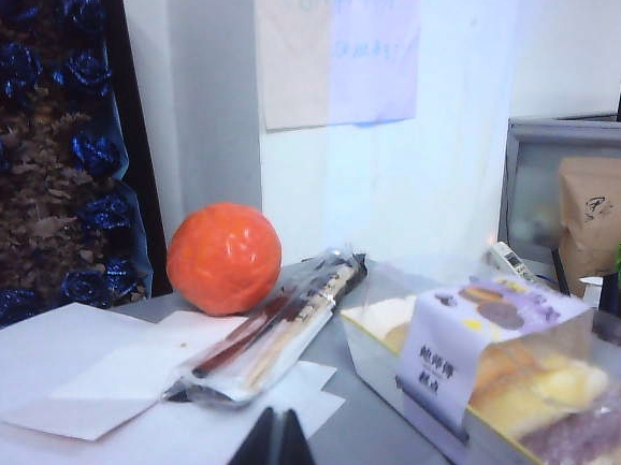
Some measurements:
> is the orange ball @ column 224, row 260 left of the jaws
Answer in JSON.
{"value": true}
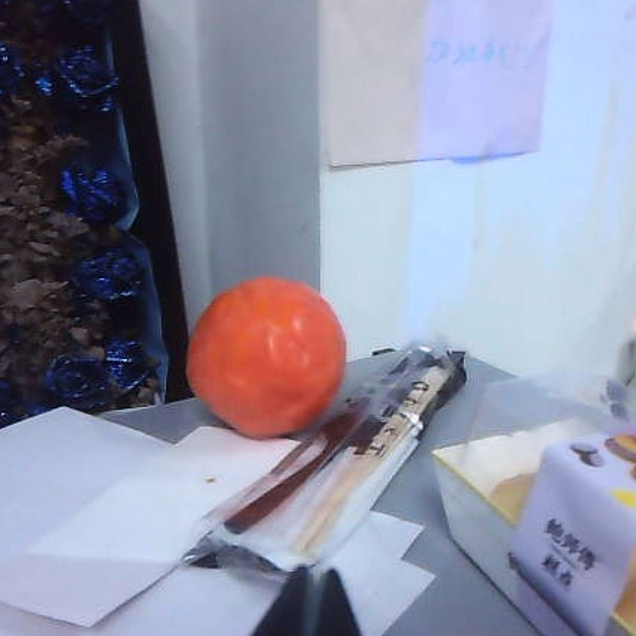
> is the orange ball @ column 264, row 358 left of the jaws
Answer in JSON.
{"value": true}
